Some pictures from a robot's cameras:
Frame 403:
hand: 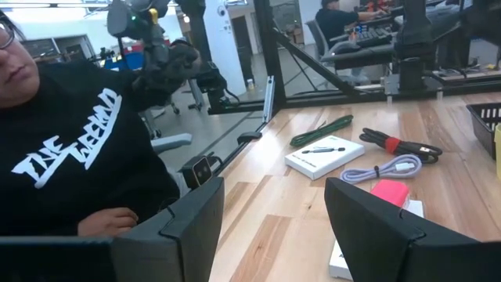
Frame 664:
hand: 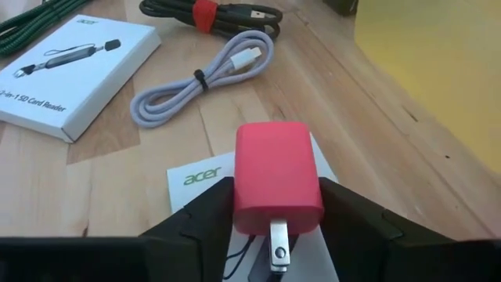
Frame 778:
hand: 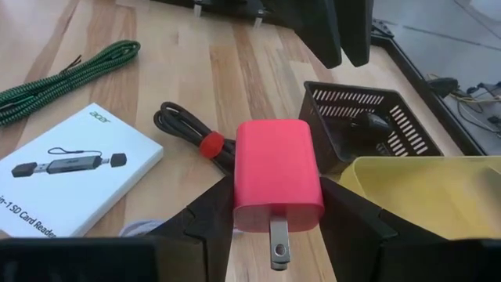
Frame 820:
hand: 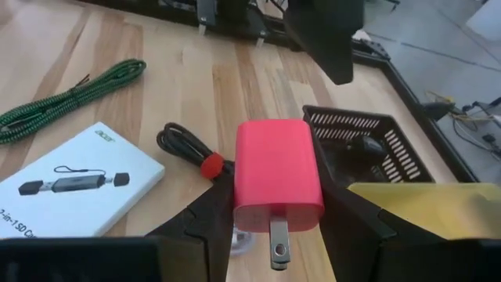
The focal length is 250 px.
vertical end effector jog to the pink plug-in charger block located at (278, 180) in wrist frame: Up: 11 mm.
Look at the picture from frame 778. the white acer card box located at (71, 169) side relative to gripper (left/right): Left.
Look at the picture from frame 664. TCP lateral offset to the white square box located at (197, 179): Left: 39 mm.
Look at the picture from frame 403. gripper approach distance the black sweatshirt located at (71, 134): 304 mm.
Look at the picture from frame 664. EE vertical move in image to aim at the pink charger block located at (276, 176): Up.
